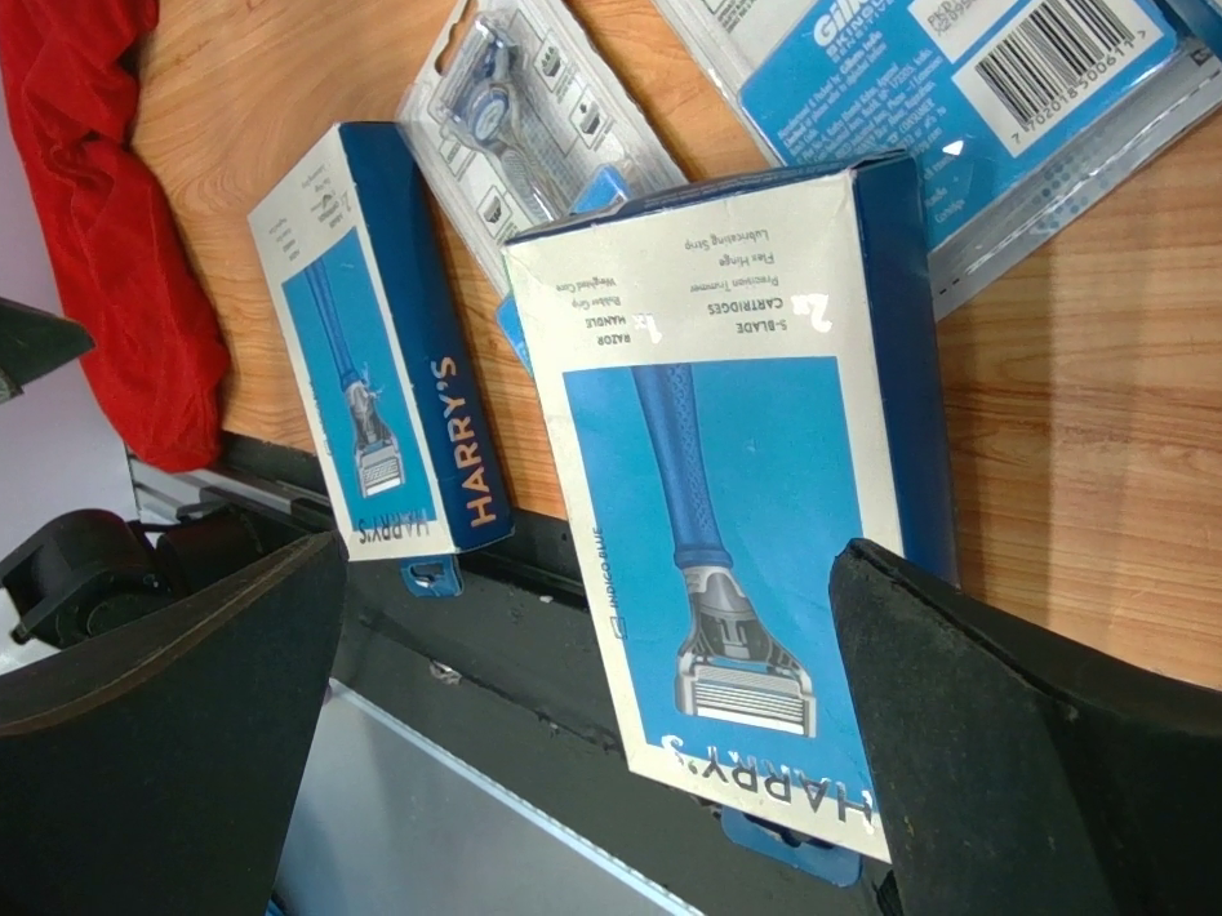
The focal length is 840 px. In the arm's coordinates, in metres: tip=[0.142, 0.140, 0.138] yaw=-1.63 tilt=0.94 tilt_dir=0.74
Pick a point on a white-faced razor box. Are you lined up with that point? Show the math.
White-faced razor box: at (727, 301)
Spot straight below the gripper: (817, 451)
Offset right in the image ≈ -0.024 m
Offset up in the image ≈ 0.036 m
Image right, in the arm's axes = (cos(yaw), sin(yaw)) = (cos(-1.63), sin(-1.63)) = (-0.059, -0.998)
Image up, in the arm's axes = (-sin(yaw), cos(yaw)) = (0.998, -0.059)
Move = offset right × image right + offset up × image up = -0.024 × (-0.059, -0.998) + 0.036 × (0.998, -0.059) = (0.037, 0.022) m
New position = tip + move = (0.142, 0.140) + (0.037, 0.022) = (0.179, 0.162) m
Distance to move = √(0.037² + 0.022²) = 0.043 m
Lined up (within 0.02 m)? 0.043 ≥ 0.02, so no
